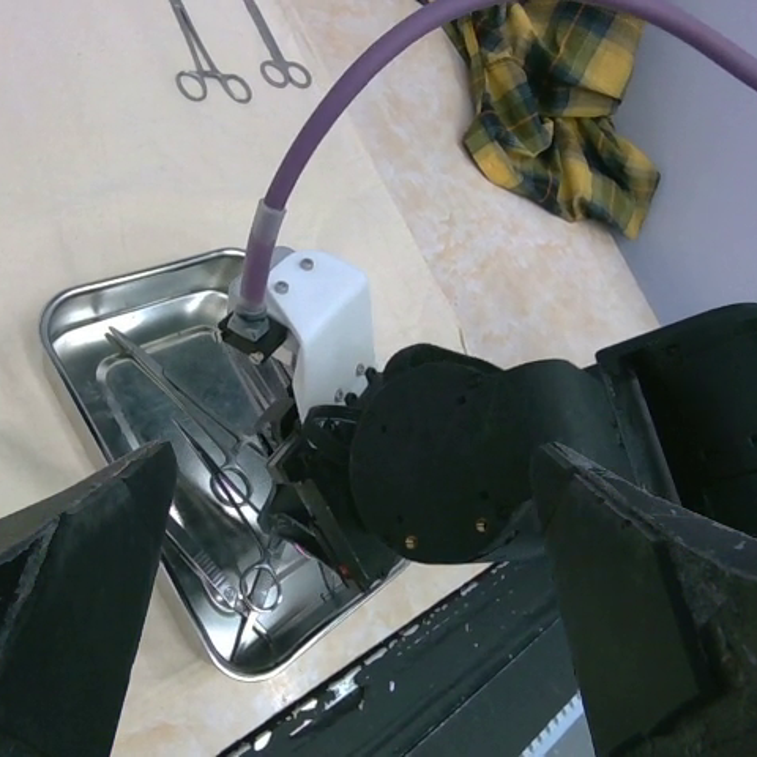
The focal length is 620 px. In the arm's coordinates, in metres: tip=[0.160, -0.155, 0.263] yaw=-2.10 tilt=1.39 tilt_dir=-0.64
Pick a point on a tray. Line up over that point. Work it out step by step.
Tray: at (169, 308)
Where the gripper would land: (133, 594)
Offset right in the picture ~ -0.008 m (measured in the arm's xy plane; from this camera angle, the point appears right of the landing spot)
Offset up in the picture ~ 0.184 m
Picture right, in the arm's axes = (cos(yaw), sin(yaw)) = (cos(-2.10), sin(-2.10)) = (-0.505, -0.863)
Picture up, in the arm's axes = (-sin(yaw), cos(yaw)) = (0.863, -0.505)
Move = offset right * picture right + offset up * picture up = -0.008 * (-0.505, -0.863) + 0.184 * (0.863, -0.505) = (0.163, -0.086) m
Goal = tip + move = (0.160, -0.155) + (0.163, -0.086) = (0.323, -0.241) m
Length of the move = sqrt(0.163**2 + (-0.086)**2) = 0.184 m
Lined up already (within 0.02 m)? 0.184 >= 0.02, so no
